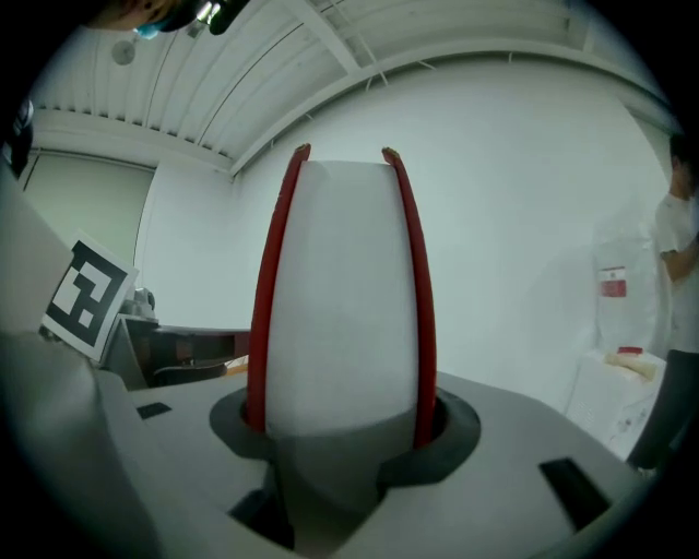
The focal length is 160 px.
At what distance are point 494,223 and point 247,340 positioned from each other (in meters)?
0.827

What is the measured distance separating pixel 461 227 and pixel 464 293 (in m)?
0.266

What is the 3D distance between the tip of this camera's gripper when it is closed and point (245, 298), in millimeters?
1643

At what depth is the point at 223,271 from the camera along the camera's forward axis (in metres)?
1.658

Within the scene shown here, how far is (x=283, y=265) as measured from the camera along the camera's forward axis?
0.220ft

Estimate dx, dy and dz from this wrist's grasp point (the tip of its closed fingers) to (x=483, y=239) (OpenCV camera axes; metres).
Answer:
(0.537, -0.214, 0.428)

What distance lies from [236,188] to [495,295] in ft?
8.456

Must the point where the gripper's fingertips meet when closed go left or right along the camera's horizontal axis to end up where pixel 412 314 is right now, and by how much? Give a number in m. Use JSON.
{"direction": "right", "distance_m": 0.033}

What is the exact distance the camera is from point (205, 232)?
143.4 centimetres

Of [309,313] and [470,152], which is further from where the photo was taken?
[470,152]

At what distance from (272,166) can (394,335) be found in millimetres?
1864

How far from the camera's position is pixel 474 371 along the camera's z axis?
512 millimetres

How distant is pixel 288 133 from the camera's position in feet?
4.149

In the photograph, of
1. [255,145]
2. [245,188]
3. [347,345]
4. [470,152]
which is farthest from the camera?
[245,188]

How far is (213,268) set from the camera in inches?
58.56

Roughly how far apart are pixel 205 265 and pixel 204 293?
0.949ft

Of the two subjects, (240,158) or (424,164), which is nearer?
(424,164)

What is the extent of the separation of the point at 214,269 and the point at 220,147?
4.835 ft

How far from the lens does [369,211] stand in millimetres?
78

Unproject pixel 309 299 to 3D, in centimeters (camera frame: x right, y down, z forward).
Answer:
(-1.6, 0.8, 6.4)

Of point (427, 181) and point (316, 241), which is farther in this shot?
point (427, 181)

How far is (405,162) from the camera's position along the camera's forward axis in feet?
2.320

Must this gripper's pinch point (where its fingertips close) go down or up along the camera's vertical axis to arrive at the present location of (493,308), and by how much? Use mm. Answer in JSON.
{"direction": "down", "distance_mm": 54}

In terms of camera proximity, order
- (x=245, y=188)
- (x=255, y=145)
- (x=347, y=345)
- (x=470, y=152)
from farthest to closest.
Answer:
(x=245, y=188), (x=255, y=145), (x=470, y=152), (x=347, y=345)

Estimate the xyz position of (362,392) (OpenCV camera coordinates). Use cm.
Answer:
(0.5, 4.3, 5.6)

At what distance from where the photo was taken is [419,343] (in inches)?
2.41

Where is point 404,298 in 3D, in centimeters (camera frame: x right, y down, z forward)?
(2.3, 0.8, 6.7)
